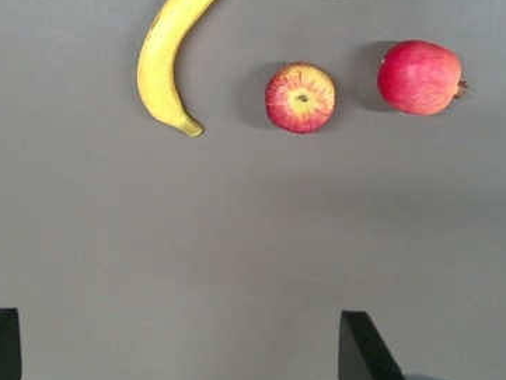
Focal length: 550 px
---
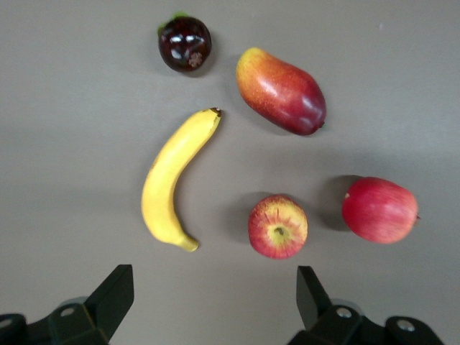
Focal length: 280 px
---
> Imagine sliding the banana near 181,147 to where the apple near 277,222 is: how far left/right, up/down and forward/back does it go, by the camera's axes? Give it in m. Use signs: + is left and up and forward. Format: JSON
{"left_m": -0.111, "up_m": -0.086, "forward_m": -0.018}
